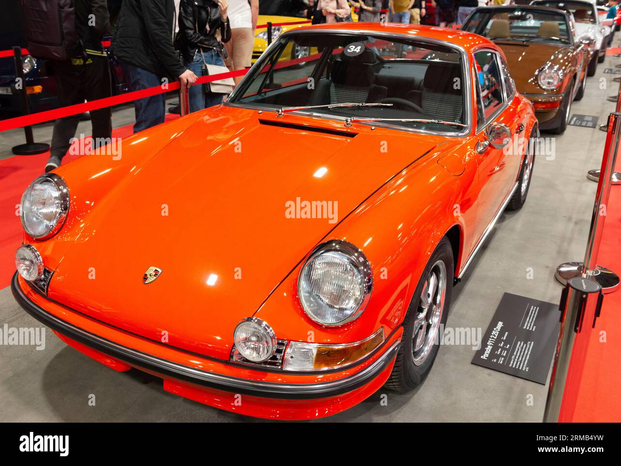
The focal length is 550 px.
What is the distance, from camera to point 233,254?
208 centimetres

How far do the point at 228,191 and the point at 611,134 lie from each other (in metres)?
2.21

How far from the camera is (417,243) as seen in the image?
2109mm

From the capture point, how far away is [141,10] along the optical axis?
4.01 metres

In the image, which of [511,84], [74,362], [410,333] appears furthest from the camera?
[511,84]

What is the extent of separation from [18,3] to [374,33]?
5511 mm

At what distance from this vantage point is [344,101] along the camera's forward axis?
3197mm

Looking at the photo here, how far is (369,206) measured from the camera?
2.16 metres

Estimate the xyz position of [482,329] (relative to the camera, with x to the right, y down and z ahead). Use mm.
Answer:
(924, 519, 2955)

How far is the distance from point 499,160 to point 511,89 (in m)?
1.02

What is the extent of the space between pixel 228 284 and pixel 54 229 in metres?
0.87

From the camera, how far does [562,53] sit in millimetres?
6155

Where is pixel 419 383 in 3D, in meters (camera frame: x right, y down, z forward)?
(0.49, 0.68, 2.48)

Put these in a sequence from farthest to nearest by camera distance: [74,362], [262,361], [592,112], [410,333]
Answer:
[592,112]
[74,362]
[410,333]
[262,361]

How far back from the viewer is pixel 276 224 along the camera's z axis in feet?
7.23

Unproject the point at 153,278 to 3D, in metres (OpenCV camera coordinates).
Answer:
(-0.59, 0.17, 2.07)

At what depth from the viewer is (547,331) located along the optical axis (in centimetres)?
295

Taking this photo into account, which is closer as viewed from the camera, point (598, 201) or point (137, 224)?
point (137, 224)

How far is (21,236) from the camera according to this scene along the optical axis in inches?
149

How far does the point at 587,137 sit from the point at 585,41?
4.16ft

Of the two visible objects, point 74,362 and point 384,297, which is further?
point 74,362

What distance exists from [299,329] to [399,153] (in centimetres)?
114

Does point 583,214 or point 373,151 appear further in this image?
point 583,214
